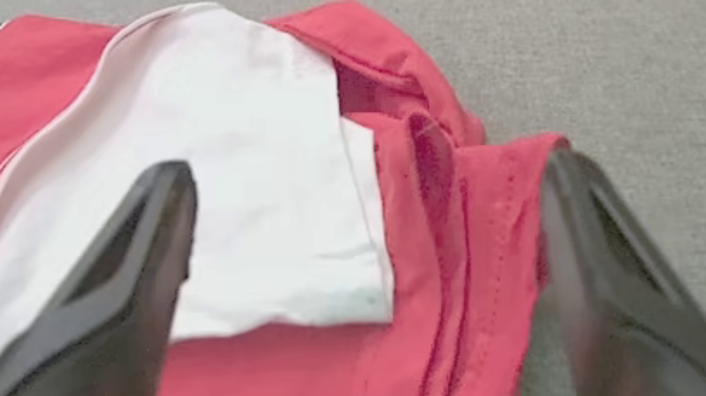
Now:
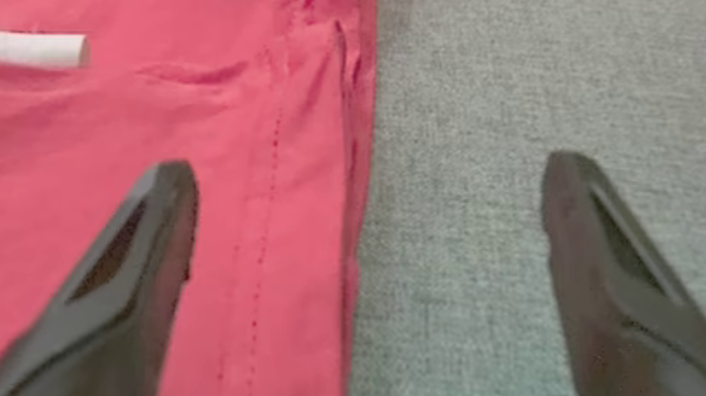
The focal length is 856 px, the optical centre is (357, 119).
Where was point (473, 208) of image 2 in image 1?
out of view
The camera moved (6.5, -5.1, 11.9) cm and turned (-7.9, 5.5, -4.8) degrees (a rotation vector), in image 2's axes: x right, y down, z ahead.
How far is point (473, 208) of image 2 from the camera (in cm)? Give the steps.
In image 1: out of view, so can't triangulate
Depth ≈ 15.9 cm
